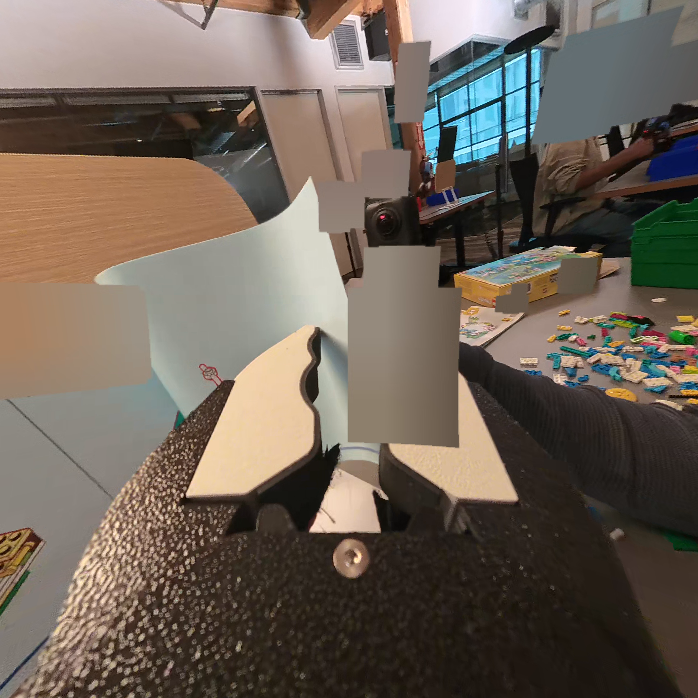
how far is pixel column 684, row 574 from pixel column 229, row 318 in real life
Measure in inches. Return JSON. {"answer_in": 14.6}
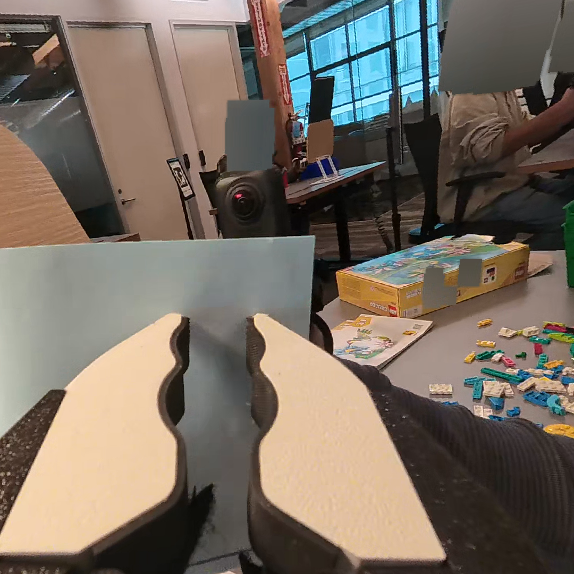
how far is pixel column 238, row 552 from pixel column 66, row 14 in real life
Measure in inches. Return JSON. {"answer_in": 183.6}
